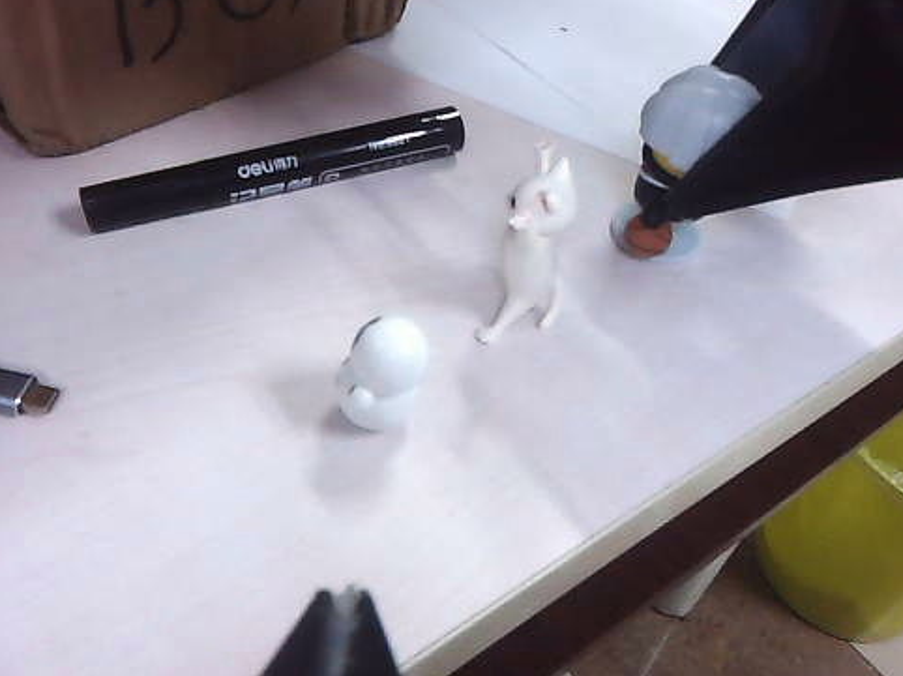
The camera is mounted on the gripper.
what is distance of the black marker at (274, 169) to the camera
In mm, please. Estimated at 297 mm.
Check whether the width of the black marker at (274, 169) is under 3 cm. Yes.
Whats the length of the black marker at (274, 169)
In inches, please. Maybe 5.5 in.
